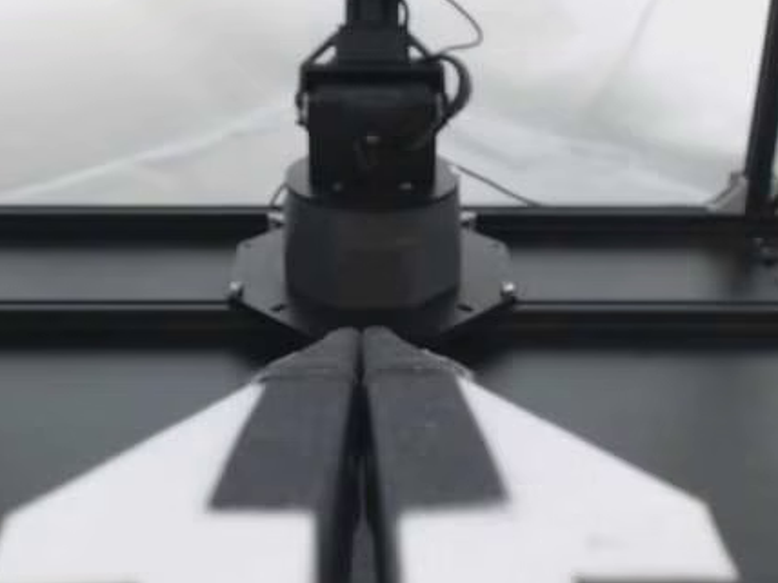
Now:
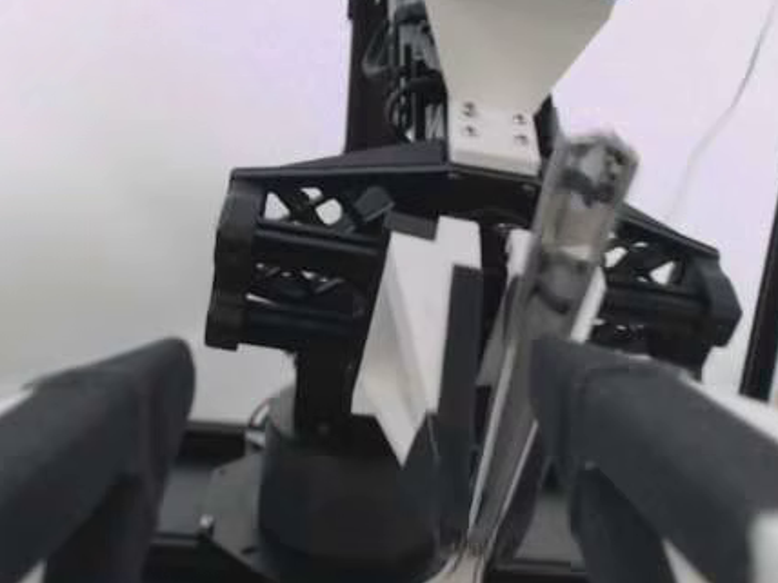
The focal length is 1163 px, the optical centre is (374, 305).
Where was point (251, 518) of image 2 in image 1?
[279, 281]
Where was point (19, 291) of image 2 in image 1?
[35, 94]
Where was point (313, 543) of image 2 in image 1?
[338, 297]
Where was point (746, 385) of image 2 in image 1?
[755, 130]
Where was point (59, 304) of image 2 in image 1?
[75, 104]
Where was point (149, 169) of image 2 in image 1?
out of view
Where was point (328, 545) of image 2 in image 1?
[352, 297]
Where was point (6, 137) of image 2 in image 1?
out of view
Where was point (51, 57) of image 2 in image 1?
out of view
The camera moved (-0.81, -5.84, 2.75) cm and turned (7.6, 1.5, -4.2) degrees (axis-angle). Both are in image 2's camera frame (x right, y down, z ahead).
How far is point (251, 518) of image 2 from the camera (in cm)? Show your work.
In image 1: (279, 281)
Lens distortion: small
With the camera's turn undone = (279, 281) rotated by (-7.6, -1.5, 4.2) degrees = (244, 428)
Shift in y = 428 - 518 = -90 px
Pixels from centre = 428 - 305 = 123 px
Depth = (focal length * move down - pixels from centre * move ahead) / shift = (1163 * (-5.84) - 123 * 2.75) / (-90) = (-6791.92 - 338.25) / (-90) = -7130.17 / (-90) = 79.2 cm
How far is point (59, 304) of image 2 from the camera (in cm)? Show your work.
In image 1: (75, 104)
Lens distortion: small
With the camera's turn undone = (75, 104) rotated by (-7.6, -1.5, 4.2) degrees = (57, 237)
Shift in y = 237 - 304 = -67 px
Pixels from centre = 237 - 305 = -68 px
Depth = (focal length * move down - pixels from centre * move ahead) / shift = (1163 * (-5.84) - (-68) * 2.75) / (-67) = (-6791.92 - (-187)) / (-67) = -6604.92 / (-67) = 98.6 cm
